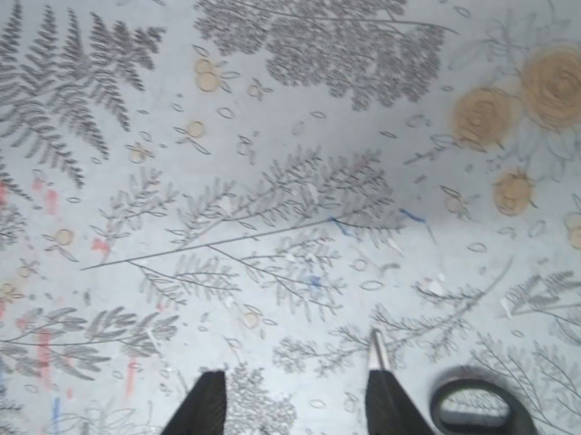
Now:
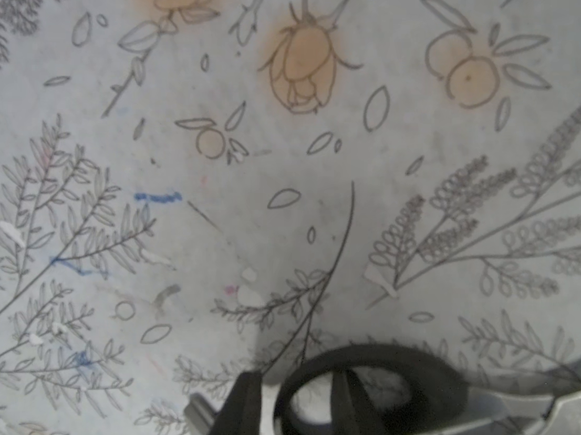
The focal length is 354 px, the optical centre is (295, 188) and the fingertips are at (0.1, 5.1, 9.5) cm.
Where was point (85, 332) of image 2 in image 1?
[327, 267]
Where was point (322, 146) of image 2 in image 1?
[506, 232]
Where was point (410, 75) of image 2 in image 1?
[556, 222]
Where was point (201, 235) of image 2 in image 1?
[426, 245]
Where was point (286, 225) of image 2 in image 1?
[472, 260]
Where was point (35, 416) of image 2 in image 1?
[259, 304]
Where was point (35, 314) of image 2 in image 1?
[300, 243]
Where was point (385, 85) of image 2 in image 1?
[545, 220]
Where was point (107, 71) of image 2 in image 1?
[418, 145]
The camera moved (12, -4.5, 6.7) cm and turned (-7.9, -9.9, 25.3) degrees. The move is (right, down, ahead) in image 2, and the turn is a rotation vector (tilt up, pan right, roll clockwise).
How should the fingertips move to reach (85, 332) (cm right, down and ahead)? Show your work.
In image 1: (327, 267)
Lens distortion: small
With the camera's turn undone = (327, 267) rotated by (7.9, 9.9, -25.3) degrees = (408, 185)
Parallax in x = 408 − 85 = 323 px
Pixels from centre = 408 − 295 = 113 px
Depth = (focal length × move right − pixels from centre × move ahead) ÷ parallax = (354 × 12 − 113 × 6.7) ÷ 323 = (4248 − 757.1) ÷ 323 = 3490.9 ÷ 323 = 10.8 cm
Right of the camera ≈ -6.4 cm
Down from the camera ≈ 4.1 cm
From the fingertips = (right, down, depth) − fingertips = (-6.4, 4.1, 10.8) − (0.1, 5.1, 9.5) = (-6.5, -1.0, 1.3) cm
Would the fingertips close on that exact spot? no
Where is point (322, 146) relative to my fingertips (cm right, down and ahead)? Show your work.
In image 1: (506, 232)
Lens distortion: small
With the camera's turn undone = (506, 232) rotated by (7.9, 9.9, -25.3) degrees = (588, 64)
Parallax in x = 588 − 322 = 266 px
Pixels from centre = 588 − 295 = 293 px
Depth = (focal length × move right − pixels from centre × move ahead) ÷ parallax = (354 × 12 − 293 × 6.7) ÷ 266 = (4248 − 1963.1) ÷ 266 = 2284.9 ÷ 266 = 8.6 cm
Right of the camera = (x − centre x) × depth ÷ focal length = (322 − 295) × 8.6 ÷ 354 = 0.7 cm
Down from the camera = (y − centre y) × depth ÷ focal length = (146 − 188) × 8.6 ÷ 354 = -1.0 cm
From the fingertips = (right, down, depth) − fingertips = (0.7, -1.0, 8.6) − (0.1, 5.1, 9.5) = (0.6, -6.1, -0.9) cm
Would the fingertips close on that exact spot? no
